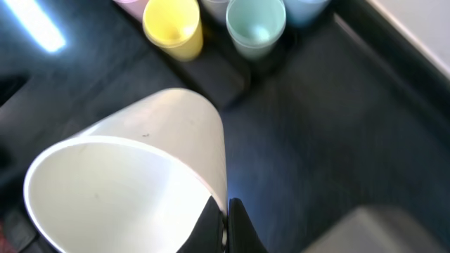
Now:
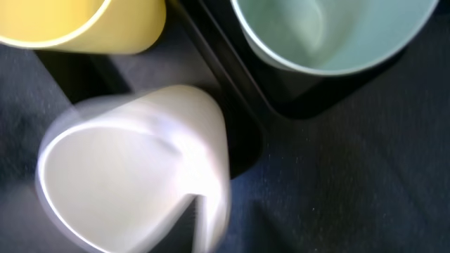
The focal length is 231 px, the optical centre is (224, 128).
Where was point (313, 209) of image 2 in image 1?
[277, 121]
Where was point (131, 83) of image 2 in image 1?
[185, 75]
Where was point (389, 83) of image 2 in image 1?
[299, 59]
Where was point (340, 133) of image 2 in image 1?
[282, 83]
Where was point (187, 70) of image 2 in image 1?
[210, 66]
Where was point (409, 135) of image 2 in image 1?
[313, 80]
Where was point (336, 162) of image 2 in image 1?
[283, 97]
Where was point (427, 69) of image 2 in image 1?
[313, 51]
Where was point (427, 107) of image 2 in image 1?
[318, 66]
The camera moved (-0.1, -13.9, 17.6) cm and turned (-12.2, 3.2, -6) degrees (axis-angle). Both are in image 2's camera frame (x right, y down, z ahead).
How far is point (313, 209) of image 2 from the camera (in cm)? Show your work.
In image 1: (277, 121)
Lens distortion: small
With the camera's turn undone = (277, 121) rotated by (12.2, -3.2, 6) degrees = (268, 76)
Shift in y = 76 − 209 = -133 px
Pixels from centre = 76 − 128 = -52 px
Depth = (focal length × move down − pixels from centre × move ahead) ÷ shift = (231 × (-13.9) − (-52) × 17.6) ÷ (-133) = (-3210.9 − (-915.2)) ÷ (-133) = -2295.7 ÷ (-133) = 17.3 cm
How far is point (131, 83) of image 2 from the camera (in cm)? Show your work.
In image 1: (185, 75)
Lens distortion: small
With the camera's turn undone = (185, 75) rotated by (12.2, -3.2, 6) degrees = (177, 14)
Shift in y = 14 − 83 = -69 px
Pixels from centre = 14 − 128 = -114 px
Depth = (focal length × move down − pixels from centre × move ahead) ÷ shift = (231 × (-13.9) − (-114) × 17.6) ÷ (-69) = (-3210.9 − (-2006.4)) ÷ (-69) = -1204.5 ÷ (-69) = 17.5 cm
